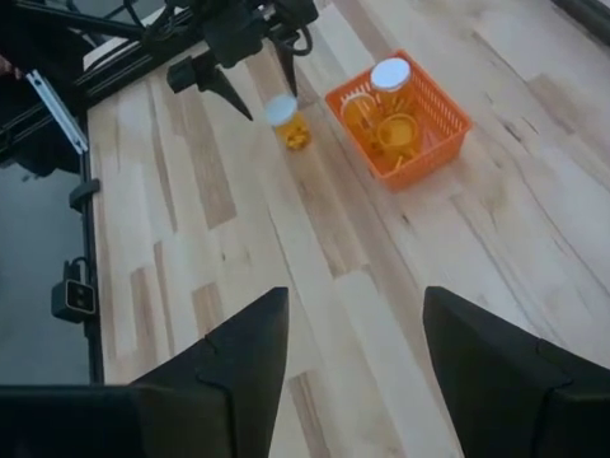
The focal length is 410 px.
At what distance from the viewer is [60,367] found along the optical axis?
163.3 centimetres

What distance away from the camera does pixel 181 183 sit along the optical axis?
2.030 feet

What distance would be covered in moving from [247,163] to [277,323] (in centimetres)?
51.9

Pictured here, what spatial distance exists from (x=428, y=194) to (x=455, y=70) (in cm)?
18.3

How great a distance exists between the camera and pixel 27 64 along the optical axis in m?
0.701

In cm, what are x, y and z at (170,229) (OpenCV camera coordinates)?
(-18.8, 0.1, 58.6)

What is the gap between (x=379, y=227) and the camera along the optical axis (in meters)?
0.470

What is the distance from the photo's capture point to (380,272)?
445mm

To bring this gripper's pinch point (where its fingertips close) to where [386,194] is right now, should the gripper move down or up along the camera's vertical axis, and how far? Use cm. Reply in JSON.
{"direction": "up", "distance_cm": 6.0}

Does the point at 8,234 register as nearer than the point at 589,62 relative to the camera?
No

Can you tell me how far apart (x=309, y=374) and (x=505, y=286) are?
0.706ft

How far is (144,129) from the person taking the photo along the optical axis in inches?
28.01

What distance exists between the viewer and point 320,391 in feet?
1.359

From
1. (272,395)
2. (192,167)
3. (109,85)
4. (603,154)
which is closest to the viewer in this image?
(272,395)

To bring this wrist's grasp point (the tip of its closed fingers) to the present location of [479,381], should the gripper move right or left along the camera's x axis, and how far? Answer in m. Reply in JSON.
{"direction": "right", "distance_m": 0.018}

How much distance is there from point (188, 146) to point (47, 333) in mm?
1517

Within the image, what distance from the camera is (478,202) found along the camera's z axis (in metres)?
0.438

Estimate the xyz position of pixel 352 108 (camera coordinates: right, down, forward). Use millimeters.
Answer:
(60, -151, 516)

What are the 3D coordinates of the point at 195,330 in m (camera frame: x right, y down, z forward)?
(-0.132, 0.122, 0.500)

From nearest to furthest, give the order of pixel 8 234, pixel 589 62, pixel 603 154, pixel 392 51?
pixel 603 154, pixel 589 62, pixel 392 51, pixel 8 234

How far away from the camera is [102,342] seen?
54.3 centimetres

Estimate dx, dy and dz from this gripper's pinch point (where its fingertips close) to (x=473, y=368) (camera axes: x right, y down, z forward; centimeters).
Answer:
(1.8, 0.7, -3.3)

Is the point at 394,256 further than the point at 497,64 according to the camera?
No

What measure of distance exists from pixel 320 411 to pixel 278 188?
278mm

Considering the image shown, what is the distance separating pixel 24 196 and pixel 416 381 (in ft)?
8.118

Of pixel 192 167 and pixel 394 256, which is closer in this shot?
pixel 394 256

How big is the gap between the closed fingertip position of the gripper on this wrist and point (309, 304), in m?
0.358
